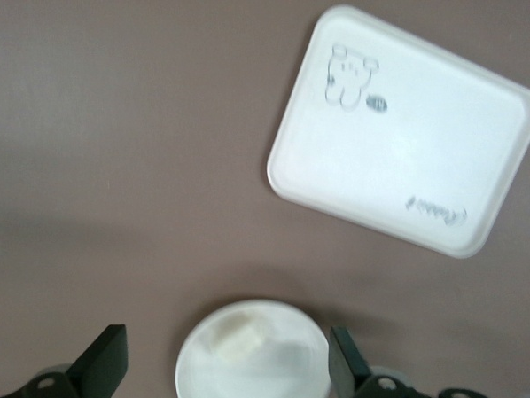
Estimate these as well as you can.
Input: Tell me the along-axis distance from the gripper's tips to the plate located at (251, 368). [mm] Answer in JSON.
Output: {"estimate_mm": 266}
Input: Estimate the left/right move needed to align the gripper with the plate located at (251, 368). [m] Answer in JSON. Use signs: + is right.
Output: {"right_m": 0.013}
